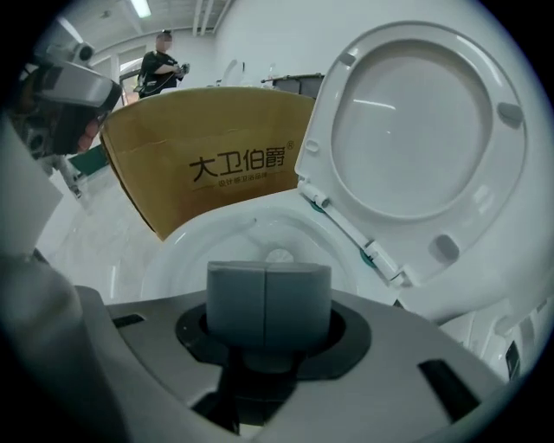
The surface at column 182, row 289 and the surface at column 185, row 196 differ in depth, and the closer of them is the surface at column 182, row 289.
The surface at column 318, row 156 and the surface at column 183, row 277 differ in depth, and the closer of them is the surface at column 183, row 277.
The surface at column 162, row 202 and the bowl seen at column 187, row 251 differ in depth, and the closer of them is the bowl seen at column 187, row 251.
